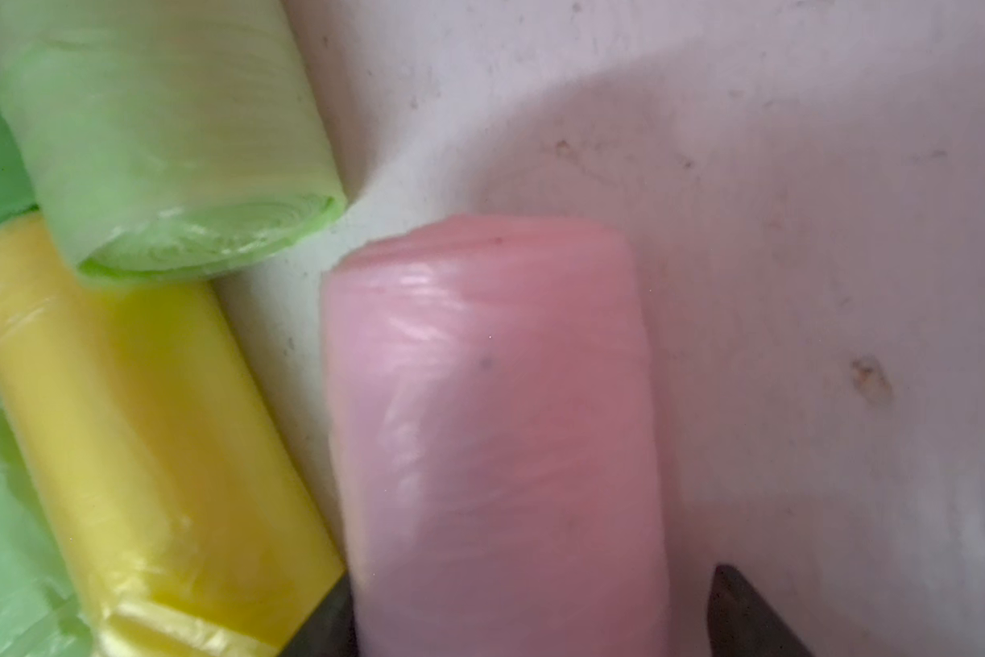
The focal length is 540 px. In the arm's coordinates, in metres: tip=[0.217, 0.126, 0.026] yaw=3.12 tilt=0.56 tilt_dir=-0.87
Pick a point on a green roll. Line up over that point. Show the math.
Green roll: pixel (149, 78)
Where the gripper would land: (542, 597)
Gap right in the picture ≈ -0.064 m
Gap up in the picture ≈ 0.084 m
Picture right, in the arm's axes = (cos(yaw), sin(yaw)) = (cos(3.12), sin(3.12)) = (-1.000, 0.022)
Picture up, in the arm's axes = (-sin(yaw), cos(yaw)) = (-0.022, -1.000)
Move = gap right * picture right + gap up * picture up = -0.064 * (-1.000, 0.022) + 0.084 * (-0.022, -1.000) = (0.062, -0.085) m
Goal = tip + move = (0.217, 0.126) + (0.062, -0.085) = (0.279, 0.041) m
Length of the move = sqrt(0.062^2 + (-0.085)^2) = 0.105 m
Lined up before the move (within 0.02 m)? 0.105 >= 0.02, so no
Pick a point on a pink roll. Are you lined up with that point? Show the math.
Pink roll: pixel (461, 555)
Where the gripper would land: (542, 597)
Gap right in the picture ≈ -0.002 m
Gap up in the picture ≈ 0.018 m
Picture right, in the arm's axes = (cos(yaw), sin(yaw)) = (cos(3.12), sin(3.12)) = (-1.000, 0.022)
Picture up, in the arm's axes = (-sin(yaw), cos(yaw)) = (-0.022, -1.000)
Move = gap right * picture right + gap up * picture up = -0.002 * (-1.000, 0.022) + 0.018 * (-0.022, -1.000) = (0.002, -0.018) m
Goal = tip + move = (0.217, 0.126) + (0.002, -0.018) = (0.219, 0.108) m
Length of the move = sqrt(0.002^2 + (-0.018)^2) = 0.018 m
Lined up (within 0.02 m)? 0.018 < 0.02, so yes
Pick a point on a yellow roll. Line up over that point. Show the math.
Yellow roll: pixel (186, 525)
Where the gripper would land: (542, 597)
Gap right in the picture ≈ -0.074 m
Gap up in the picture ≈ 0.004 m
Picture right, in the arm's axes = (cos(yaw), sin(yaw)) = (cos(3.12), sin(3.12)) = (-1.000, 0.022)
Picture up, in the arm's axes = (-sin(yaw), cos(yaw)) = (-0.022, -1.000)
Move = gap right * picture right + gap up * picture up = -0.074 * (-1.000, 0.022) + 0.004 * (-0.022, -1.000) = (0.074, -0.006) m
Goal = tip + move = (0.217, 0.126) + (0.074, -0.006) = (0.291, 0.120) m
Length of the move = sqrt(0.074^2 + (-0.006)^2) = 0.074 m
Lined up before the move (within 0.02 m)? 0.074 >= 0.02, so no
